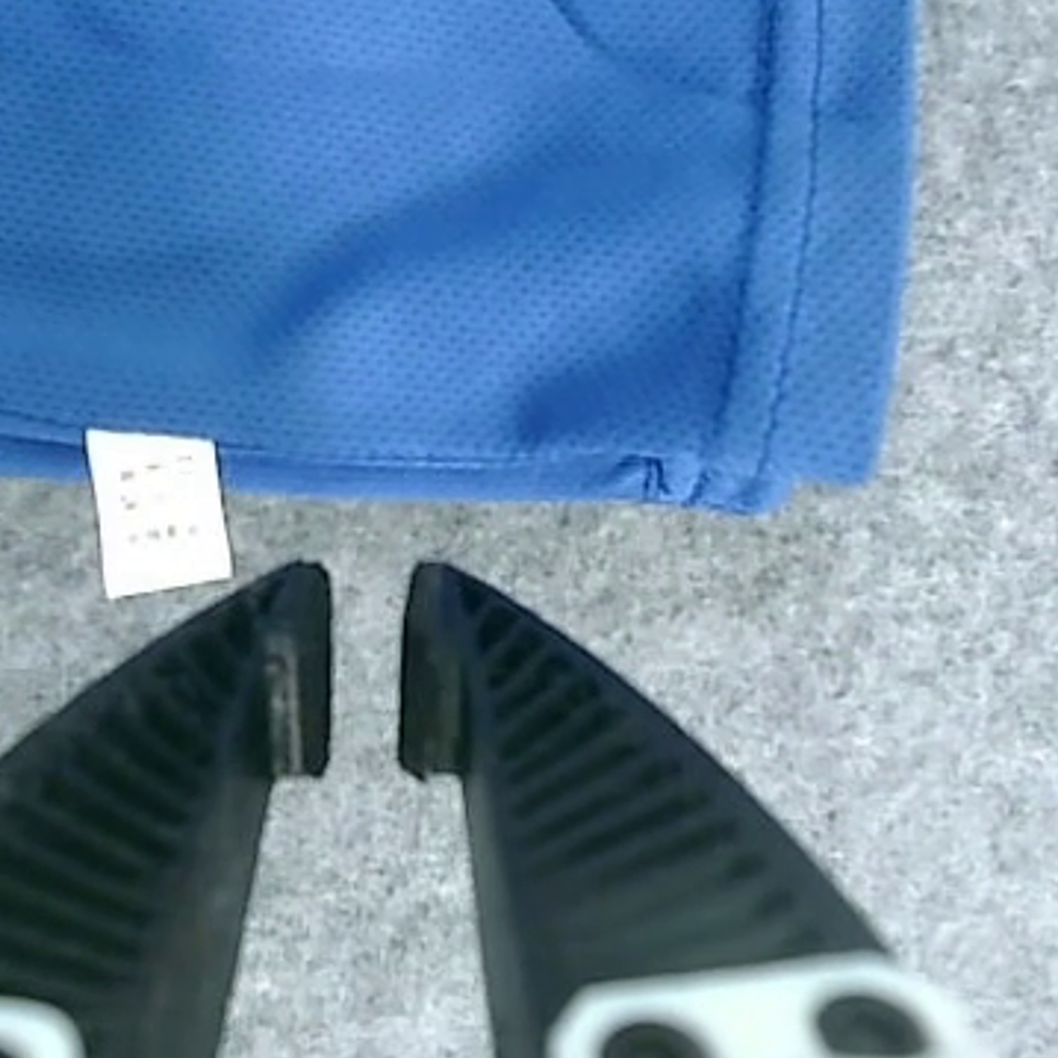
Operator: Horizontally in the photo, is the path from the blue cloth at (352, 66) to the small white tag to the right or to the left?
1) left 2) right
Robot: 1)
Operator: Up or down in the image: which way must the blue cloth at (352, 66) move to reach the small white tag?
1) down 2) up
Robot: 1)
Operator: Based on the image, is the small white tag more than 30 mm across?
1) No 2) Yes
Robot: 1)
